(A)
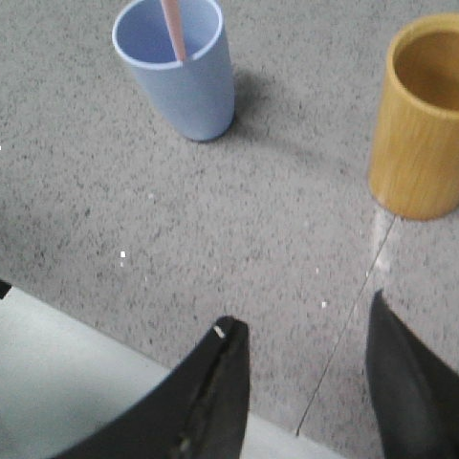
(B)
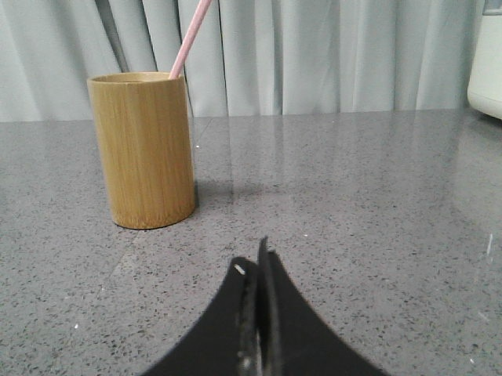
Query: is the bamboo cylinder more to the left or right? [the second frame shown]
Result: left
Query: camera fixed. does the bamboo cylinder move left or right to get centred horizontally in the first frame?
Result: left
